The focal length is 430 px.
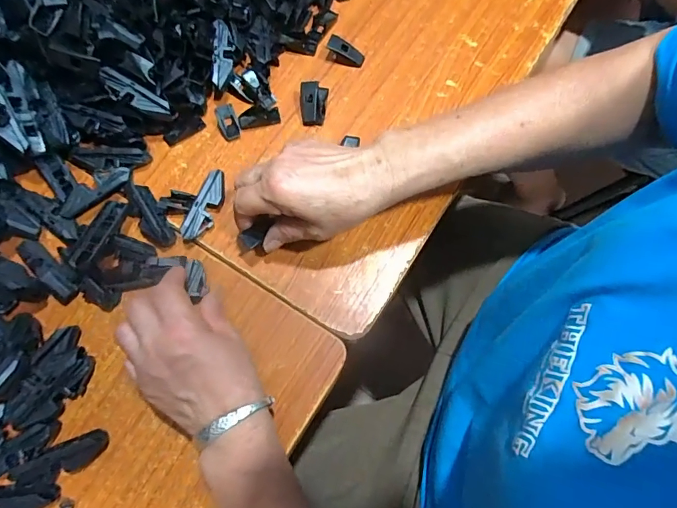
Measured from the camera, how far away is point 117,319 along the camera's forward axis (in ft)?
1.262

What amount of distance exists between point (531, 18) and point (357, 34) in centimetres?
18.8

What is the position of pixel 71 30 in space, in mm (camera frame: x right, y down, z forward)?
(-236, -197, 377)

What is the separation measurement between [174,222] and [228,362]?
0.539 ft

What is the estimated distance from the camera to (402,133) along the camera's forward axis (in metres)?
0.324

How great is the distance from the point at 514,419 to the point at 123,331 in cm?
28.4

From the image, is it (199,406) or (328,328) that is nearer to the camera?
(199,406)

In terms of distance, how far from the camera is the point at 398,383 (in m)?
0.935

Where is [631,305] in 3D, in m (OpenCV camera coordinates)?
(0.150, 0.026, 0.219)

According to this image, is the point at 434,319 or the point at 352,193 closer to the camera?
the point at 352,193

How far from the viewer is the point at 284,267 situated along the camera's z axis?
0.388 meters

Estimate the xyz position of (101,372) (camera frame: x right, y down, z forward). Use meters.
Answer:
(-0.206, 0.102, 0.371)

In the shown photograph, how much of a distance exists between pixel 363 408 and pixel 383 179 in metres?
0.282

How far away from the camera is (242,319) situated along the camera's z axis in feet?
1.237

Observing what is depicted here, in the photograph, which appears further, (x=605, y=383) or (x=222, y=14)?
(x=222, y=14)

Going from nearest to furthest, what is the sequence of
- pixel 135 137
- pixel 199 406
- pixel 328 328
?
1. pixel 199 406
2. pixel 328 328
3. pixel 135 137

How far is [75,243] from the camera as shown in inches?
15.21

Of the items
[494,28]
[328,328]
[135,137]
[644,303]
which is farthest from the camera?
[494,28]

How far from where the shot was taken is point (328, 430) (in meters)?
0.470

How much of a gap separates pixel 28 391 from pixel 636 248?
0.442 metres

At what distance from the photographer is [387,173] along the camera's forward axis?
314 mm

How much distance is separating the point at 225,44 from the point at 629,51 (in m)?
0.353

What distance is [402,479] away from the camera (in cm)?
41.3
